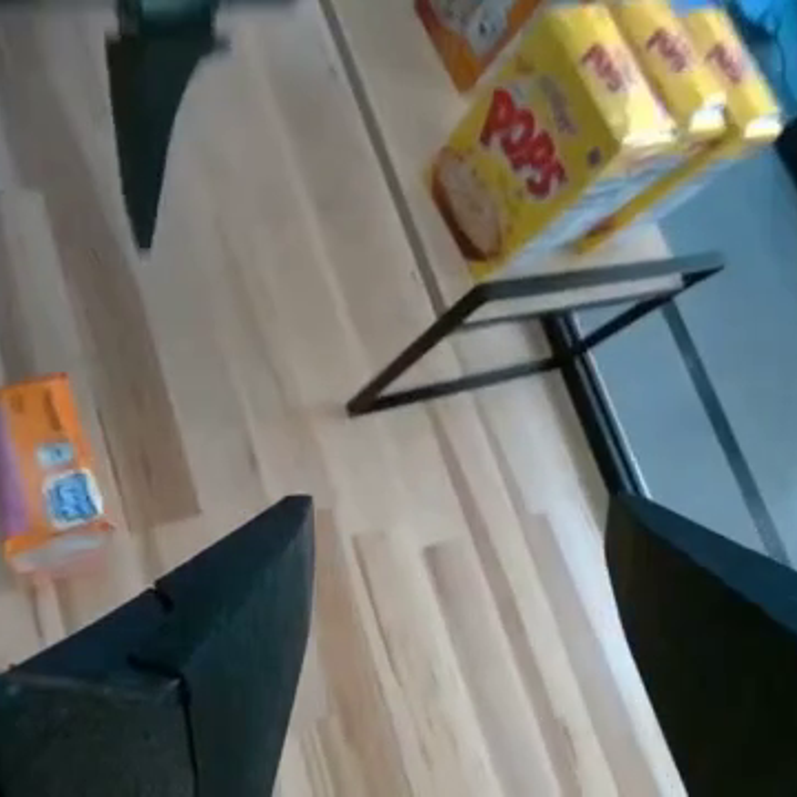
pre-approach gripper alignment for the orange box near x=56, y=528	149 mm to the left and 93 mm down.
sideways alignment to the yellow cereal box near x=567, y=120	62 mm to the right.
the orange box near x=56, y=528 distance along gripper axis	154 mm.
